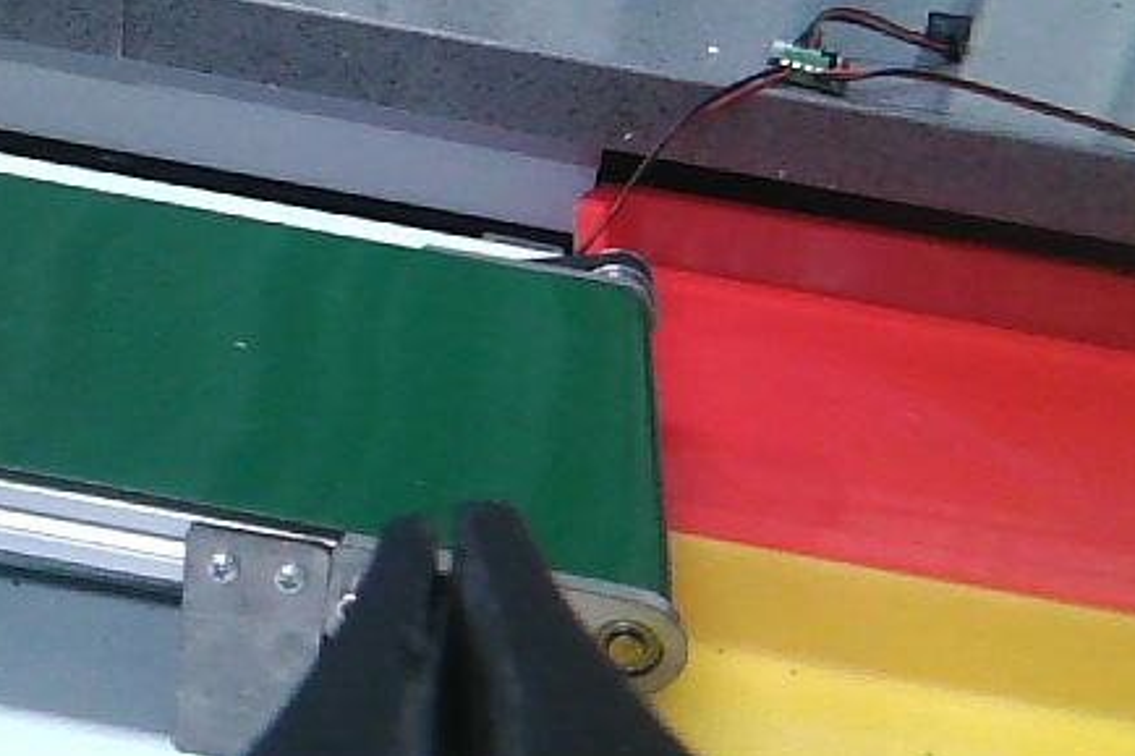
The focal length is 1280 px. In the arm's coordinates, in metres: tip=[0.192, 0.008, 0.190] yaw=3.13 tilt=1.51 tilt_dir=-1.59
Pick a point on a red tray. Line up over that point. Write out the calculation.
Red tray: pixel (903, 401)
Going straight down, the gripper lands: below the picture
Offset right in the picture ≈ 0.203 m
Offset up in the picture ≈ 0.356 m
Picture right, in the arm's axes = (cos(yaw), sin(yaw)) = (cos(3.13), sin(3.13)) = (-1.000, 0.012)
Picture up, in the arm's axes = (-sin(yaw), cos(yaw)) = (-0.012, -1.000)
Move = offset right × picture right + offset up × picture up = 0.203 × (-1.000, 0.012) + 0.356 × (-0.012, -1.000) = (-0.207, -0.354) m
Goal = tip + move = (0.192, 0.008) + (-0.207, -0.354) = (-0.015, -0.346) m
Length of the move = √((-0.207)² + (-0.354)²) = 0.410 m
Lined up before the move (within 0.02 m)? 0.410 ≥ 0.02, so no
